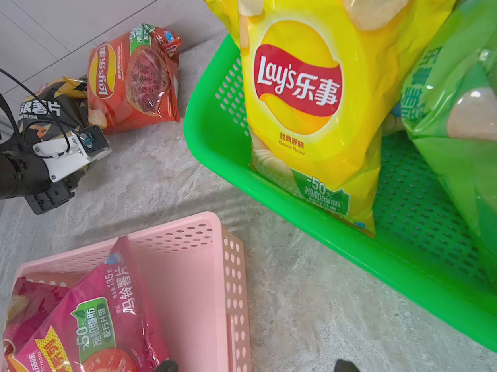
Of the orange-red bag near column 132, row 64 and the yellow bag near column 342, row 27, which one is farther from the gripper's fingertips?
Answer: orange-red bag
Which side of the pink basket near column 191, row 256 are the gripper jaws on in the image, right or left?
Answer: right
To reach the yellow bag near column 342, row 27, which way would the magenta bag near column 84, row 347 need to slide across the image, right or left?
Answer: right
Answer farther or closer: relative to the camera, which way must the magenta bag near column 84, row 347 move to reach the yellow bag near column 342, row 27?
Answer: closer
